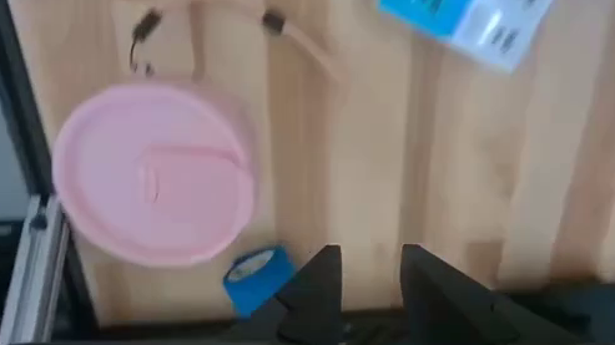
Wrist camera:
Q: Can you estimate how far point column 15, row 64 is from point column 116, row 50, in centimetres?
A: approx. 6.2 centimetres
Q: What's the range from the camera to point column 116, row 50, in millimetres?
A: approx. 256 millimetres
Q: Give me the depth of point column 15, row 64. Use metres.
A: approx. 0.259 metres
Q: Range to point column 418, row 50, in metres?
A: approx. 0.260 metres
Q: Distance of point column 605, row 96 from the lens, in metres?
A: approx. 0.272 metres
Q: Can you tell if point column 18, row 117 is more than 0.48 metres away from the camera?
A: no
